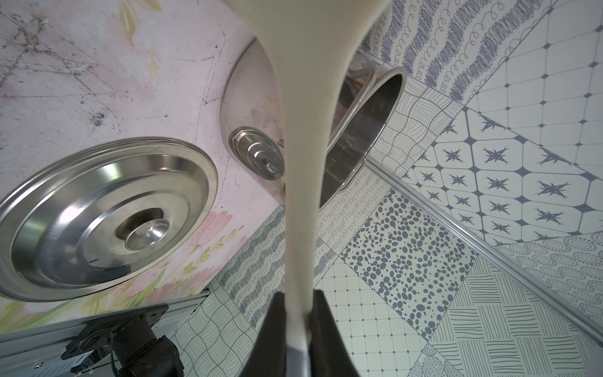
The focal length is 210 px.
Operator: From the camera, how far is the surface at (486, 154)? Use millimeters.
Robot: It's 481 mm away.
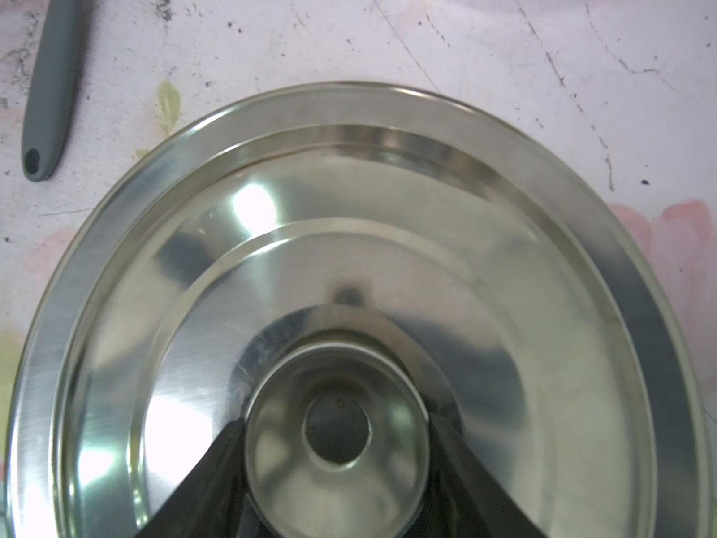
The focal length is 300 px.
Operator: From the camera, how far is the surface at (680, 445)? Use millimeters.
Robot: It's 110 mm away.
